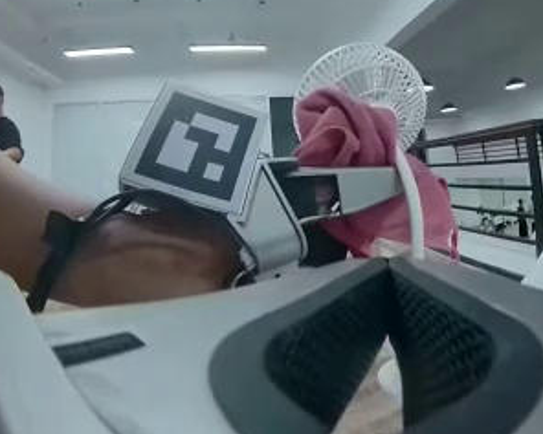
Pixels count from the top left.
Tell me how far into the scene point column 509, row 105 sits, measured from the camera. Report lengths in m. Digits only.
4.839
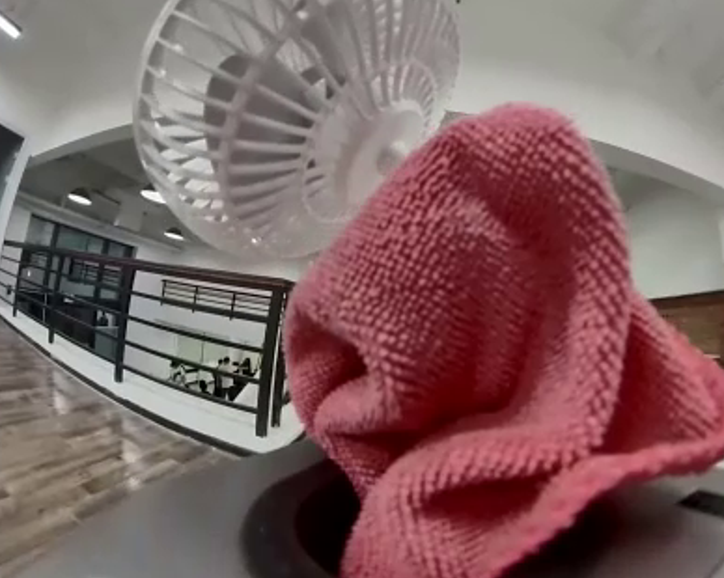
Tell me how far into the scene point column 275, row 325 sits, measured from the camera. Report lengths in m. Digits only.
1.540
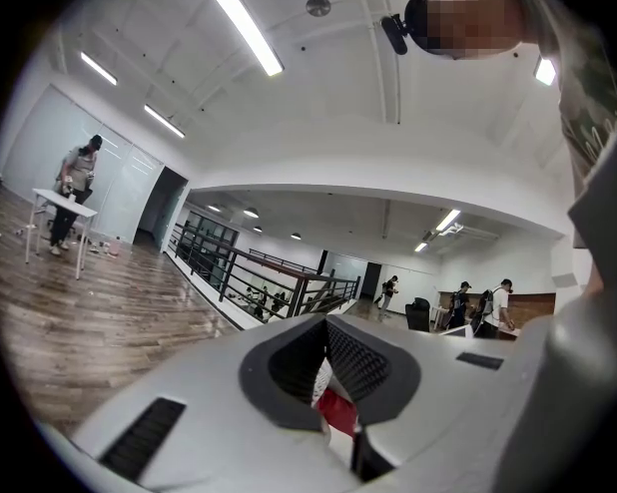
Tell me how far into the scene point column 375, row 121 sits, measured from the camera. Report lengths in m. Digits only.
1.702
